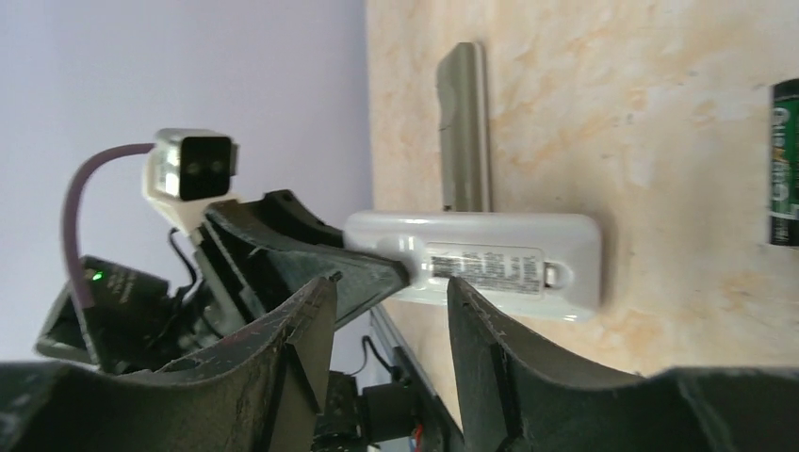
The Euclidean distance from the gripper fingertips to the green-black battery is 4.8 in.
